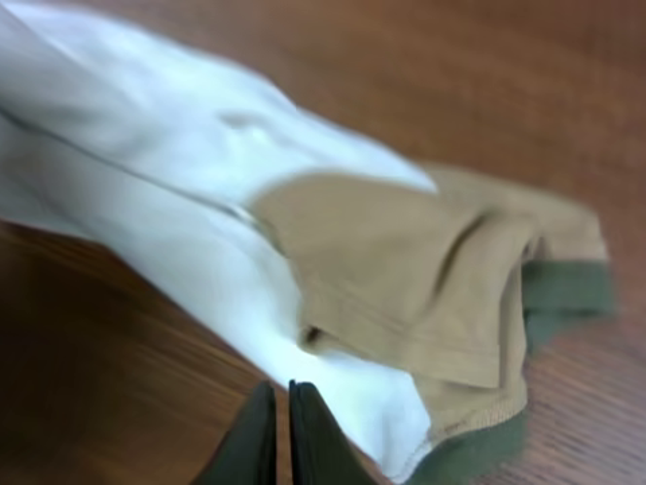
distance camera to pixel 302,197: 16.1 cm
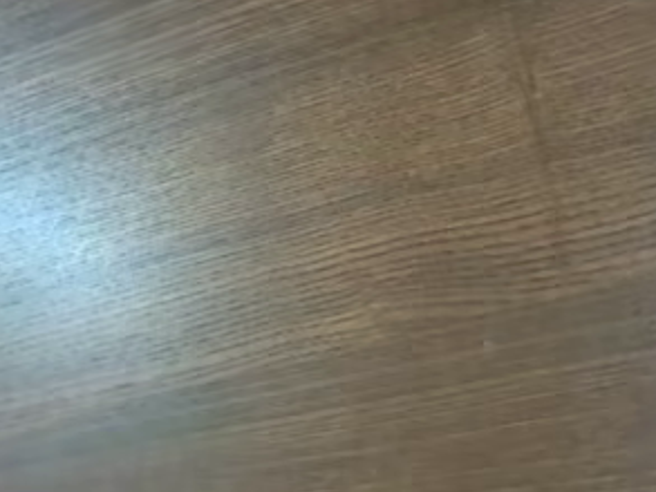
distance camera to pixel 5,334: 31.6 cm
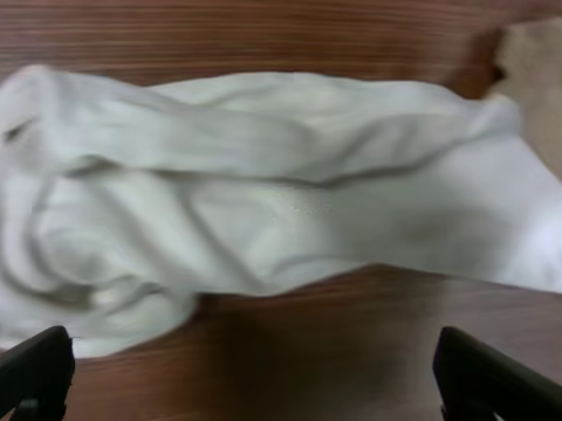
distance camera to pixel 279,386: 17.6 cm
